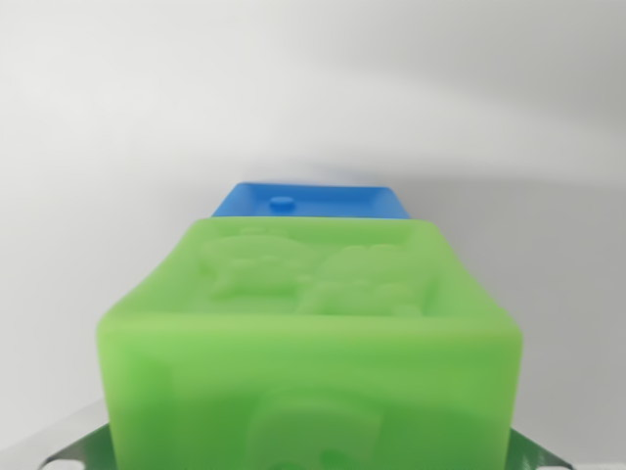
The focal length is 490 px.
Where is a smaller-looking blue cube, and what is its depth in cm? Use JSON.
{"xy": [250, 200], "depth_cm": 15.5}
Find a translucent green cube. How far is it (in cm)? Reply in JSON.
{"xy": [288, 343], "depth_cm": 7.2}
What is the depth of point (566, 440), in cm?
19.6
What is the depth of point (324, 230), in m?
0.108
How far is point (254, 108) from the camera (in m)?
0.162
